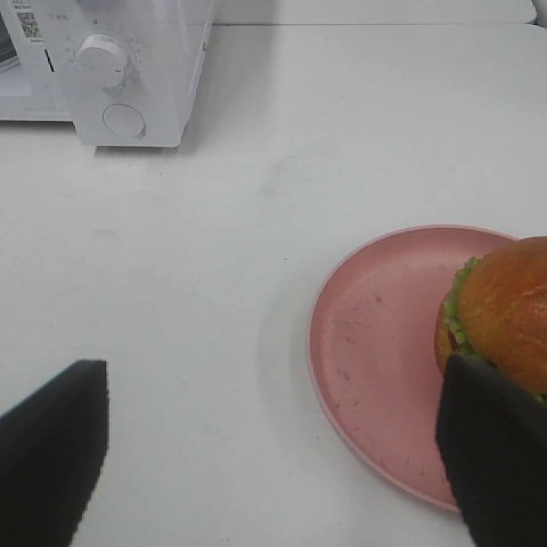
- Is the pink plate seen at x=376, y=375 located at the right of the gripper, in this picture?
Options: No | Yes
- Yes
- What vertical offset, in the gripper frame, lies between the microwave seen at x=109, y=67 and the gripper's approach axis?
Options: down: 4.7 cm | up: 4.7 cm
- up: 4.7 cm
- How far must the arm move sideways so the gripper is aligned with the microwave seen at x=109, y=67?
Options: right: 11.9 cm | left: 11.9 cm
- left: 11.9 cm
- Gripper fingertips — closer to the burger seen at x=545, y=308 or the round button seen at x=122, y=120?
Options: the burger | the round button
- the burger
- How deep is the microwave seen at x=109, y=67 relative to the fingertips, in the gripper's pointing direction?
Options: 51.3 cm | 72.0 cm | 36.6 cm
- 36.6 cm
- How far forward of the tool tip is the pink plate seen at x=376, y=375, along the tool axis?
Options: 13.4 cm | 22.1 cm
- 22.1 cm
